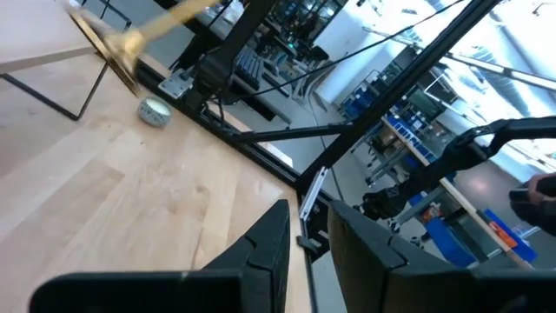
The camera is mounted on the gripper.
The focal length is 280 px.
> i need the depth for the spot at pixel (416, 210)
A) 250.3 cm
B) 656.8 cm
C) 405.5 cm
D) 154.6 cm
C
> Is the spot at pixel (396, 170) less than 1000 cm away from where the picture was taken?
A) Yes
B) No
A
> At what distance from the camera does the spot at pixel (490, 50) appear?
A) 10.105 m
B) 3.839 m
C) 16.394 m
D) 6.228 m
B
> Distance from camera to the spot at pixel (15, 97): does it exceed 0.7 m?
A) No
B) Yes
A
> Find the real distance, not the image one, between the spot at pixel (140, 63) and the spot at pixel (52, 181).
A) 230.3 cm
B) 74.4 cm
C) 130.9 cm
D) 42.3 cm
D
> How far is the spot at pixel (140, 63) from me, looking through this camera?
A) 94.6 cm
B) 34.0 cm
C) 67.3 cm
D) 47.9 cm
C
